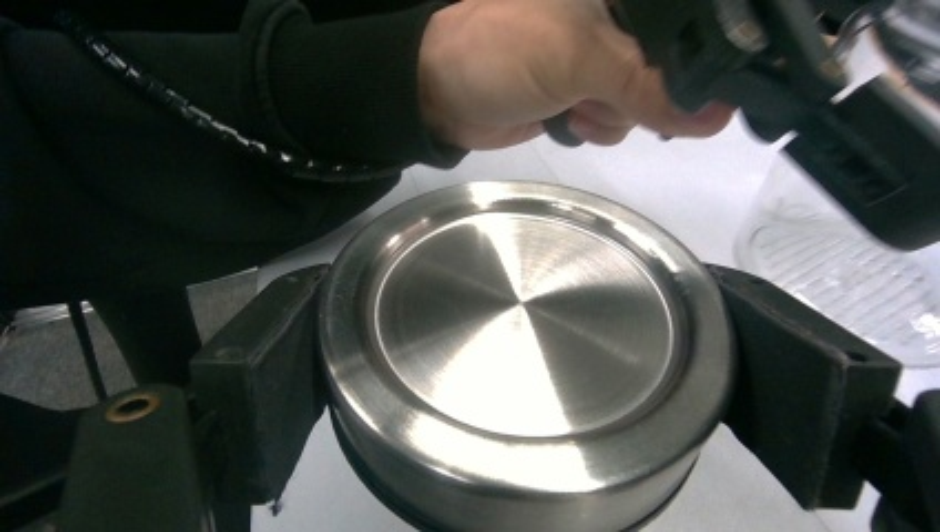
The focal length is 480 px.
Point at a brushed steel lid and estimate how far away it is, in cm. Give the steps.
Pixel: (526, 344)
Edges: (324, 355), (730, 355)
Span in the image = 730 - 324 = 406 px
Actual span ≈ 6.1 cm
Depth = focal length · actual span / span in the image = 480 · 6.1 / 406 = 7.2 cm
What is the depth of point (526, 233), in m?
0.089
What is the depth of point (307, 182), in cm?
23.0
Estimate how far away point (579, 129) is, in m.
0.201
